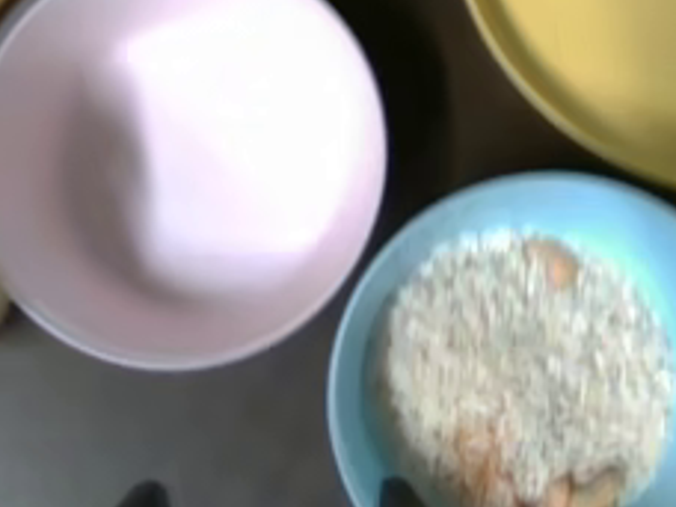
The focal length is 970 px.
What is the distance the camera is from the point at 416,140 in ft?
1.03

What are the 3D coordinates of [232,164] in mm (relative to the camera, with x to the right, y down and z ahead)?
(-35, -29, 313)

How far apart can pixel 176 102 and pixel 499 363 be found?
13.1 centimetres

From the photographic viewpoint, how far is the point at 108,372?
1.029 feet

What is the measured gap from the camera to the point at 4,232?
10.51 inches

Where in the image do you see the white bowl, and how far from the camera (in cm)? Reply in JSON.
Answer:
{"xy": [176, 152], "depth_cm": 31.3}

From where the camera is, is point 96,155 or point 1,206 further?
point 96,155

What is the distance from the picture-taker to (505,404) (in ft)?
0.98

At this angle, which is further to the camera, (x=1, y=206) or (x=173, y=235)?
(x=173, y=235)

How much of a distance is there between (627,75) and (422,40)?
6.6cm

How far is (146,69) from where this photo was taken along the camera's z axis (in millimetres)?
294

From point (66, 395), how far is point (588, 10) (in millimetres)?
211

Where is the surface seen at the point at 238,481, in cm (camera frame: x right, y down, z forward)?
(-3.3, 7.3, 31.3)

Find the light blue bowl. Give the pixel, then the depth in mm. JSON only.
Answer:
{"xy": [558, 398], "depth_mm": 301}

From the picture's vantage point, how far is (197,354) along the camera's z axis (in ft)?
0.95

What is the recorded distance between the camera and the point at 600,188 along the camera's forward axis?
0.912 feet

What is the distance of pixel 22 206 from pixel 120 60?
53 mm

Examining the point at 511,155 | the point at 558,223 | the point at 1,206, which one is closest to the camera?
the point at 1,206

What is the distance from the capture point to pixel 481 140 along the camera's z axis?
315 mm
